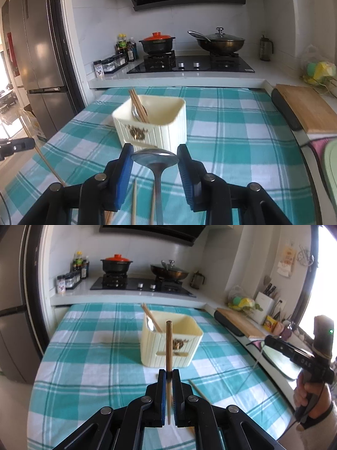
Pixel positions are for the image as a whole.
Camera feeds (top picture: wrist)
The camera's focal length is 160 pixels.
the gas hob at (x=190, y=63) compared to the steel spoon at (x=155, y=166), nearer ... the steel spoon
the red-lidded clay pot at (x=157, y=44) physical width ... 0.206 m
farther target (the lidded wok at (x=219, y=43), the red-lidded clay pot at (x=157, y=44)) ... the red-lidded clay pot
